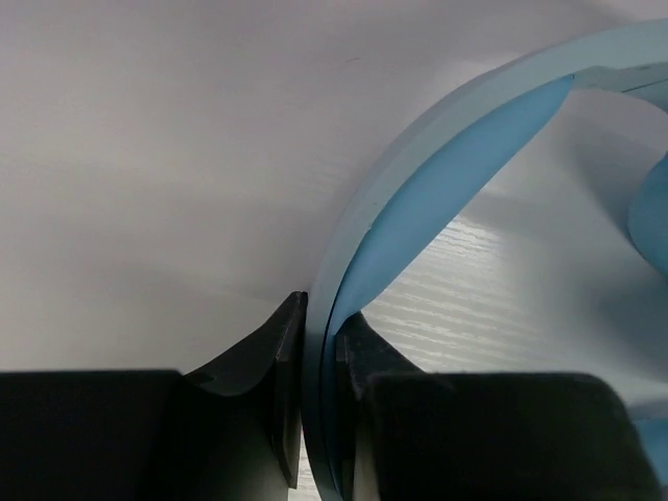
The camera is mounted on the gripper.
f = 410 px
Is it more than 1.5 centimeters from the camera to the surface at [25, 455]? yep
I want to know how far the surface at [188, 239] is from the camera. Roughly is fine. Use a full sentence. The distance from the camera to the surface at [188, 239] is 15 centimeters.
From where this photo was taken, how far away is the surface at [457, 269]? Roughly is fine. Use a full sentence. The scene depth at the surface at [457, 269] is 16 centimeters.
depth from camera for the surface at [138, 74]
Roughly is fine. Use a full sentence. The distance from the camera to the surface at [138, 74] is 14 centimeters.
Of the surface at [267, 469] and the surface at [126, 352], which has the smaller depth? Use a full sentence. Between the surface at [267, 469] and the surface at [126, 352], the one that comes first in depth is the surface at [267, 469].
